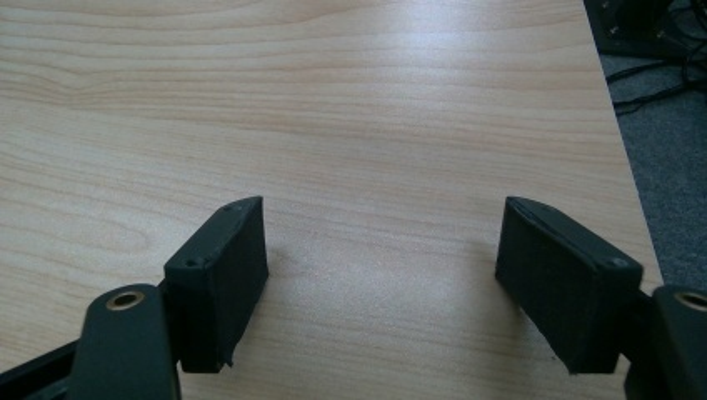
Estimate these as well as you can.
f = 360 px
Depth estimate for the spot at pixel (50, 304), please. In centimeters, please. Roughly is fine. Don't use digits.
Answer:
ten centimetres
Please report the distance between the lens and the spot at pixel (496, 20). In centimeters, please. Roughly is fine. Don't use digits.
Answer:
sixteen centimetres
Determine whether the spot at pixel (462, 230) or the spot at pixel (526, 37) is closer to the camera.
Answer:
the spot at pixel (462, 230)
I want to know how far the spot at pixel (596, 22) is from the spot at pixel (514, 95). In centimeters, please. Roughly is fine. Don't use digits.
Answer:
one hundred forty centimetres
What is the depth value of the spot at pixel (609, 35) in centimeters? Roughly is fine. Don't use digits.
Answer:
one hundred sixteen centimetres
Depth to the spot at pixel (596, 22), please. In centimeters, please. Roughly is fine. Don't use digits.
Answer:
one hundred nineteen centimetres
